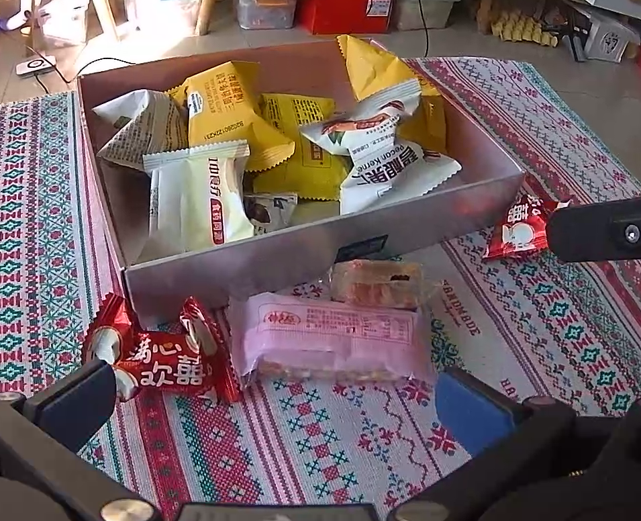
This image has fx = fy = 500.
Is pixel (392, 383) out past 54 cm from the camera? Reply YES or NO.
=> NO
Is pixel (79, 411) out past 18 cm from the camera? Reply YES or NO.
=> NO
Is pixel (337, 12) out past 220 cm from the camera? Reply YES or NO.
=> NO
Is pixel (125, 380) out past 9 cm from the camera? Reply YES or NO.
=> YES
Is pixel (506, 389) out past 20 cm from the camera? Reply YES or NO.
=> YES
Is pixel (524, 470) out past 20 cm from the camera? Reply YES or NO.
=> NO
